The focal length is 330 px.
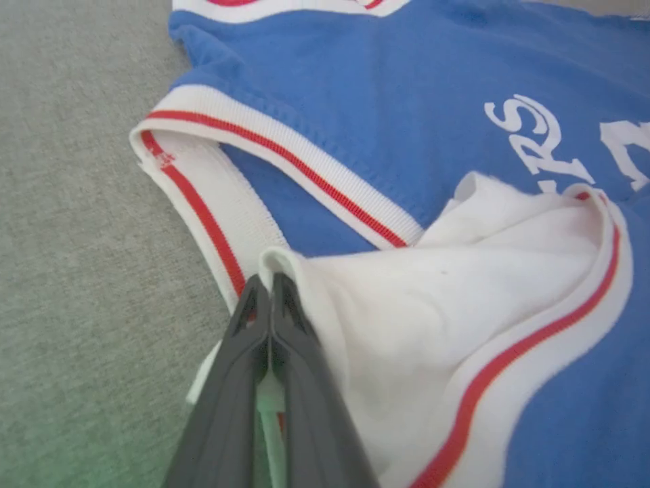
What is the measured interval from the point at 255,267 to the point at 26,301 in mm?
67

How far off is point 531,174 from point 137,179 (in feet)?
0.543

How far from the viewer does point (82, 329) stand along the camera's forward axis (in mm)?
86

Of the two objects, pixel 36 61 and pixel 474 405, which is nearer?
pixel 474 405

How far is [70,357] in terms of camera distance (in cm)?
8.2

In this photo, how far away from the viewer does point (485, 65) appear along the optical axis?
0.632 feet

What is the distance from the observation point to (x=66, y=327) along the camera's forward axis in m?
0.085

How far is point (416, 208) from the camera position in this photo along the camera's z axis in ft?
0.428

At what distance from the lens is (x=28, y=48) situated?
13.2 centimetres

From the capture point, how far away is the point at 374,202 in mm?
127

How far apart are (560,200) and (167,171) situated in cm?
14.2

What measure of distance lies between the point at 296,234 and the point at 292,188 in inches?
0.75

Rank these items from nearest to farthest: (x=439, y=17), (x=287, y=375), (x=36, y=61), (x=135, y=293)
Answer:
1. (x=287, y=375)
2. (x=135, y=293)
3. (x=36, y=61)
4. (x=439, y=17)

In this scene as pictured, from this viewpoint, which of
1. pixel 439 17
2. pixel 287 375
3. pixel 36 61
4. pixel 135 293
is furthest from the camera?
pixel 439 17

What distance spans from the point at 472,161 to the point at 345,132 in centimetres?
5.8

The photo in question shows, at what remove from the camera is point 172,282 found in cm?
9.8

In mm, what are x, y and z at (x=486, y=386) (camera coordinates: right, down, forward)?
(44, 39, 97)

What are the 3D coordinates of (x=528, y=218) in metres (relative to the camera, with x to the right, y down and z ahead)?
(0.068, -0.009, 0.120)

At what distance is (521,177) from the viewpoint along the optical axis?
15.7cm

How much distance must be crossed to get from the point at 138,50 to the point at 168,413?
155 mm

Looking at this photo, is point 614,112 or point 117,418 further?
point 614,112

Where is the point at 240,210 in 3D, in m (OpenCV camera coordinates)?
(-0.029, -0.011, 0.112)

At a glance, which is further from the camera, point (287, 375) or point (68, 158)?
point (68, 158)
